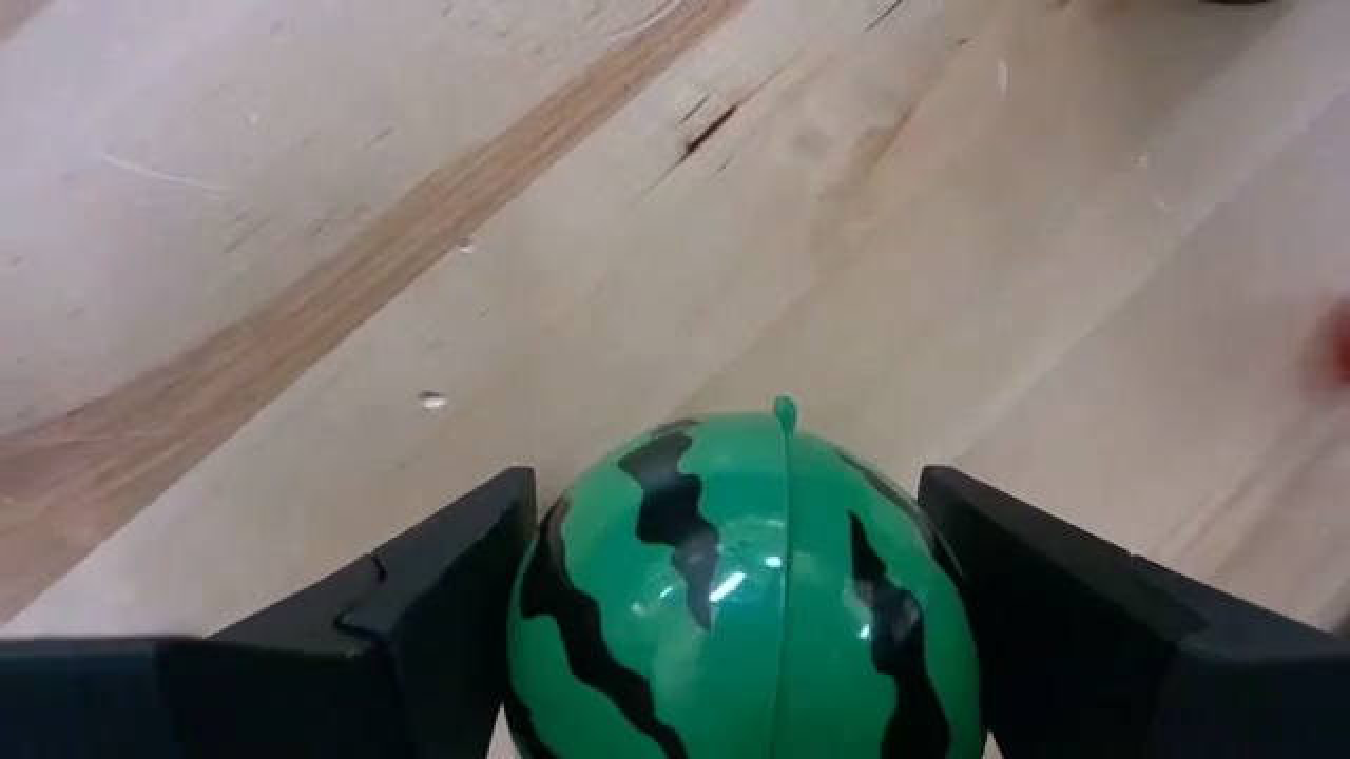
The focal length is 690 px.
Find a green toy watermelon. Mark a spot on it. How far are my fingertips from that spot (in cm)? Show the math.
Where the fingertips would meet: at (742, 505), depth ≈ 11.0 cm
Green toy watermelon: at (739, 623), depth ≈ 6.6 cm
Ahead = object depth − fingertip depth = 6.6 − 11.0 = -4.4 cm
Right of the fingertips ≈ -0.4 cm
Down from the fingertips ≈ 0.4 cm
Straight-line distance = √(ahead² + right² + down²) = √((-4.4)² + (-0.4)² + 0.4²) = 4.4 cm
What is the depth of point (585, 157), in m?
0.111
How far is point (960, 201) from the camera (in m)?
0.126
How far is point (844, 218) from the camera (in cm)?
12.2
